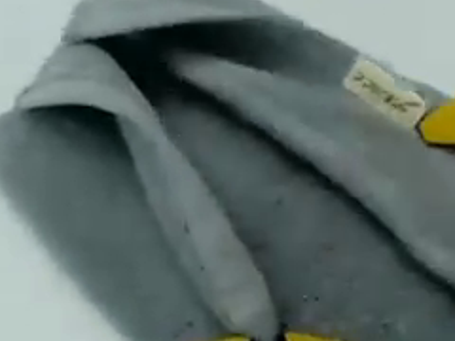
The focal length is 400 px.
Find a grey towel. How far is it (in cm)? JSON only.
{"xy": [215, 205], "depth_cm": 13.7}
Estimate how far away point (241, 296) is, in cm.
12.0
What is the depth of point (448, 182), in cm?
14.9
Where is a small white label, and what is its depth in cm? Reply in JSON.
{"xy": [366, 78], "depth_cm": 17.7}
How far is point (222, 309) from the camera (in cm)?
11.8
